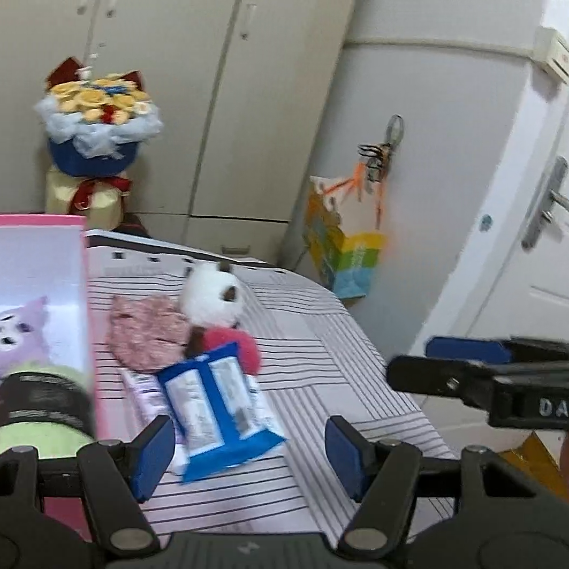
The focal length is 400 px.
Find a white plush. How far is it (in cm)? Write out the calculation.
Position in the image: (210, 300)
Edge pixels: (211, 262), (211, 326)
Size in pixels = 326 - 262 = 64 px
True size: about 6.9 cm
Depth = focal length * true size / size in pixels = 400 * 6.9 / 64 = 43.1 cm
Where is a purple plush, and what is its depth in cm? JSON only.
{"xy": [14, 339], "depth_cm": 30.5}
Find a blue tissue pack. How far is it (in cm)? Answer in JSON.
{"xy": [207, 392], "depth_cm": 33.5}
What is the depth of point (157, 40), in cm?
77.8
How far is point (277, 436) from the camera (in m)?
0.29
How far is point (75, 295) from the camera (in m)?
0.40
